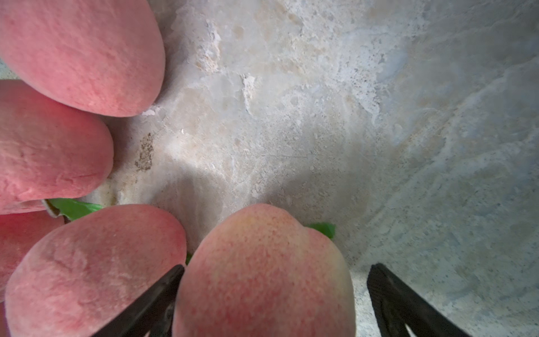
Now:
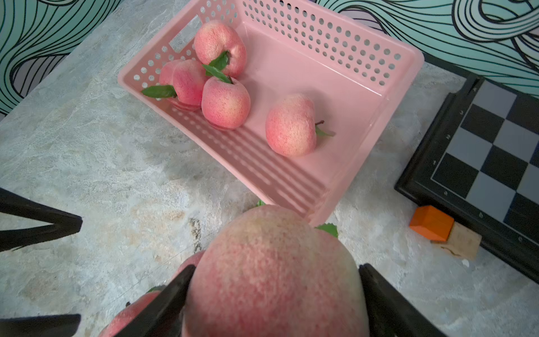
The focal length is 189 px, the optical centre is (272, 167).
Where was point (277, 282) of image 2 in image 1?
moved
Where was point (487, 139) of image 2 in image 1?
out of view
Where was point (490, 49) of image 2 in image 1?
out of view
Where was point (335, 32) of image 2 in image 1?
out of view
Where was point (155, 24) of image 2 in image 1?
out of view
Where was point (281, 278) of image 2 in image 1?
moved
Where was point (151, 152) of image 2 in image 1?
out of view
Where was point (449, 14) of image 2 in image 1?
out of view
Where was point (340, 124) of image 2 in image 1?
out of view
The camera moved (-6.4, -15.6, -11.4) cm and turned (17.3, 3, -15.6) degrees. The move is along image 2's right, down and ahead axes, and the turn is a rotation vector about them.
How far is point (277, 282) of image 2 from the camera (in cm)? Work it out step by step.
Match in image 1: it moved, so can't triangulate
Estimated depth ~ 6.6 cm
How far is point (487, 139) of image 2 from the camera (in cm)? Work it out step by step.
Match in image 1: out of view, so can't triangulate
Estimated depth ~ 23.7 cm
